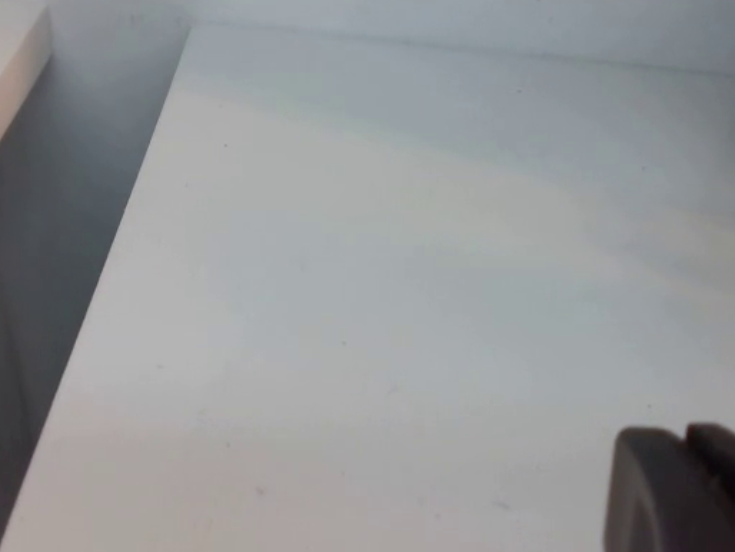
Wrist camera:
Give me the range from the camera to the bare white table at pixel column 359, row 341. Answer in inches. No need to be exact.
14 inches or so.
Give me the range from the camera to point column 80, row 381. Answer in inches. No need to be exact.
13 inches or so.
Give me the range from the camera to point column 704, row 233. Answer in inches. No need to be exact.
18 inches or so.
